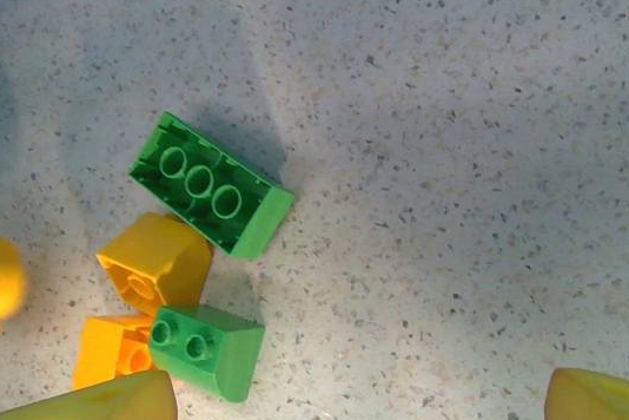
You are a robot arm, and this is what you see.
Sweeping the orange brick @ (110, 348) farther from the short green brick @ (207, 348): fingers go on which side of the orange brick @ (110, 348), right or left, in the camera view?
right

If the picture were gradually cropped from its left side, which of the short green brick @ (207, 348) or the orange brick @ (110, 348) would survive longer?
the short green brick

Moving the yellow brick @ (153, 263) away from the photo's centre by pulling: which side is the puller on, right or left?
left

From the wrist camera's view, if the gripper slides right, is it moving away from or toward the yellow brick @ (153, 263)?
away from

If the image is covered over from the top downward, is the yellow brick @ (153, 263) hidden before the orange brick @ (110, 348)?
yes

